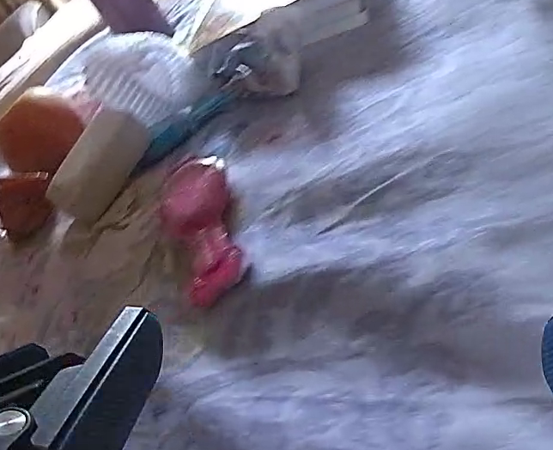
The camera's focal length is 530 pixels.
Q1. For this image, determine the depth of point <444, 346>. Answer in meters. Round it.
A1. 0.16 m

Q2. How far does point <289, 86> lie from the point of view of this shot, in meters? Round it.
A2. 0.33 m

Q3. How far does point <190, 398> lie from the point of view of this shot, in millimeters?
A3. 207 mm

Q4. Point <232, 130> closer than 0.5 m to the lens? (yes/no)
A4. Yes

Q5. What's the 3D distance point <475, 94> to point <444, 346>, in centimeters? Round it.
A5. 13 cm

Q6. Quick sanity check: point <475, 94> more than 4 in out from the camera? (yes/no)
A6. Yes

